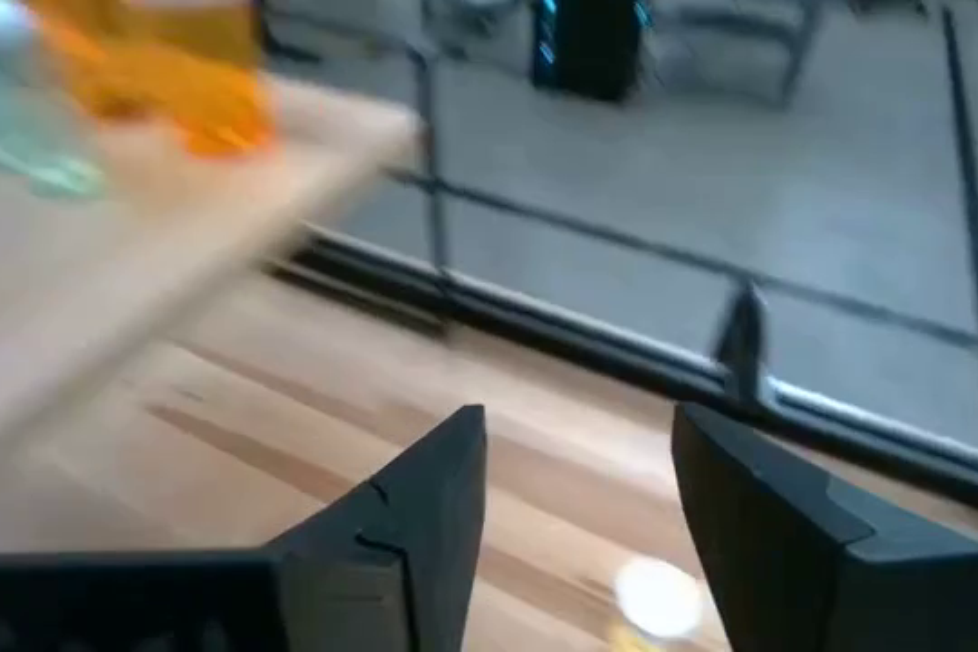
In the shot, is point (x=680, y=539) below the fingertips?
Yes.
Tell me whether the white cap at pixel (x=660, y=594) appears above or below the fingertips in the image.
Below.
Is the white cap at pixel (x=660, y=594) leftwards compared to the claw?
no
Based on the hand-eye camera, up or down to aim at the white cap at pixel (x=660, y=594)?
Down.
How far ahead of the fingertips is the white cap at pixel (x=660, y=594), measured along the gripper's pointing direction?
Approx. 6.3 centimetres.
